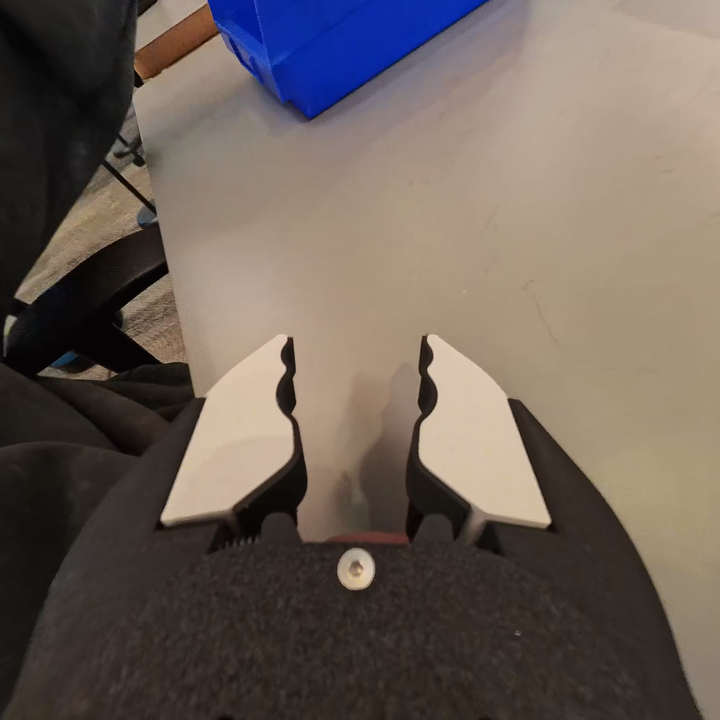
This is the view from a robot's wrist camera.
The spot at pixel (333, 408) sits 7 inches from the camera.
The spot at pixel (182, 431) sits 3 inches from the camera.
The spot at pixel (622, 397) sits 5 inches from the camera.
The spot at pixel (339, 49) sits 11 inches from the camera.
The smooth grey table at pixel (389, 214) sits 9 inches from the camera.
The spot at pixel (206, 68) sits 17 inches from the camera.
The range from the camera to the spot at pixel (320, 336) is 8 inches.
